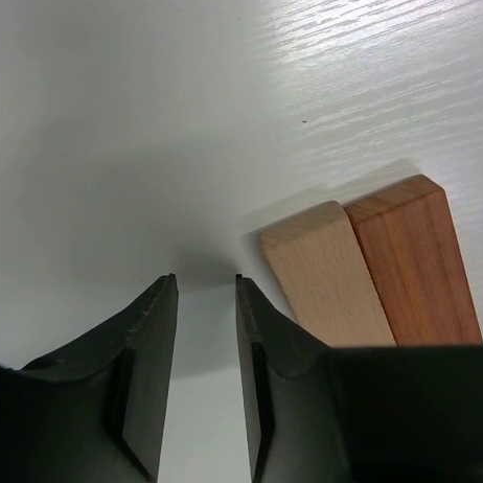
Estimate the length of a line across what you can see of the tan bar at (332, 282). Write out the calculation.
Physical size ≈ 2.9 cm
Opposite edges: (287, 301), (368, 269)
Size in the image = √((368 - 287)² + (301 - 269)²) = 87 px
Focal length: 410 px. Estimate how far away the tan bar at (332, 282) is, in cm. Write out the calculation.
Depth = focal length · physical size / size in the image = 410 · 2.9 / 87 = 13.7 cm
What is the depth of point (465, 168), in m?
0.136
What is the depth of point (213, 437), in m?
0.194
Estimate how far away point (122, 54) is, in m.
0.122
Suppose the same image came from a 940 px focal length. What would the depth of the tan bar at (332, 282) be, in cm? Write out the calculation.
Depth = focal length · physical size / size in the image = 940 · 2.9 / 87 = 31.3 cm
